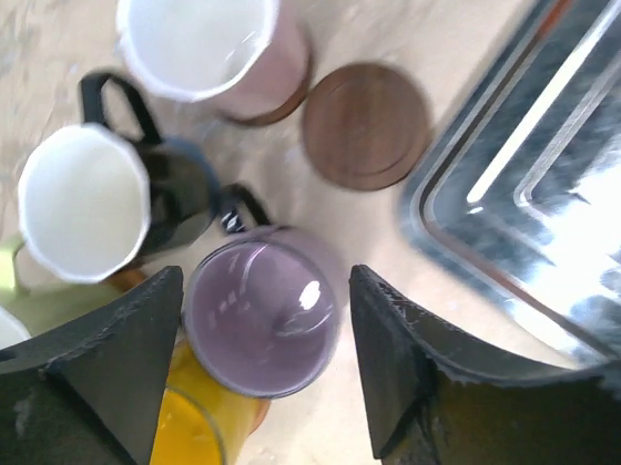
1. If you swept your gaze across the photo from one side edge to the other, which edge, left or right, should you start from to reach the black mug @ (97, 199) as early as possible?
left
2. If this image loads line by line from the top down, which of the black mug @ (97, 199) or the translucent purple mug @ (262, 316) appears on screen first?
the black mug
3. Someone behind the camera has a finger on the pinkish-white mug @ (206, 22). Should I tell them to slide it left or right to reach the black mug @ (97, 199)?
left
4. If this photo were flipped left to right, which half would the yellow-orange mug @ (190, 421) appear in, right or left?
right
